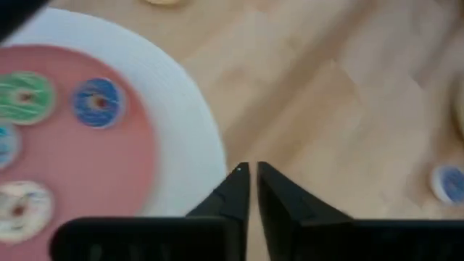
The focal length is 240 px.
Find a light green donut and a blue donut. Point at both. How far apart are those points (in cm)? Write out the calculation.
Light green donut: at (26, 89), depth ~ 20.8 cm
Blue donut: at (98, 96), depth ~ 21.8 cm
Difference in the image plane ~ 6.0 cm
Depth difference = 21.8 - 20.8 = 1.0 cm
Distance = sqrt(difference in the image plane**2 + depth difference**2) = sqrt(6.0**2 + 1.0**2) = 6.1 cm
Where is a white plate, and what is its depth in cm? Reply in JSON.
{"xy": [192, 170], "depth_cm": 24.9}
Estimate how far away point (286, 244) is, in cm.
6.7
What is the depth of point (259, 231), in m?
0.256
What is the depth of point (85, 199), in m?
0.214
